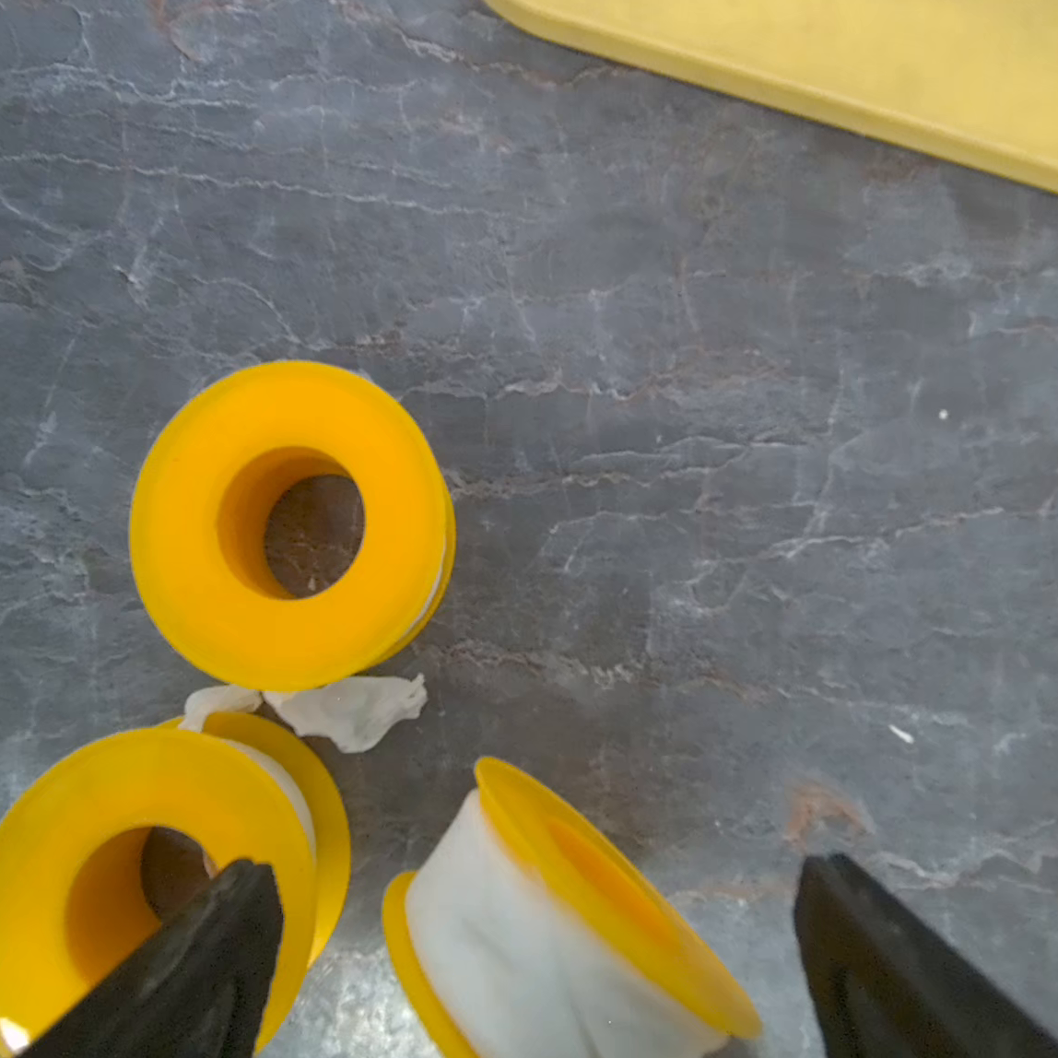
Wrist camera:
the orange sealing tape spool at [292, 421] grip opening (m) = 0.058
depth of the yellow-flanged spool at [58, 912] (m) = 0.105
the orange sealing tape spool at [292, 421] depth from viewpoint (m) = 0.118
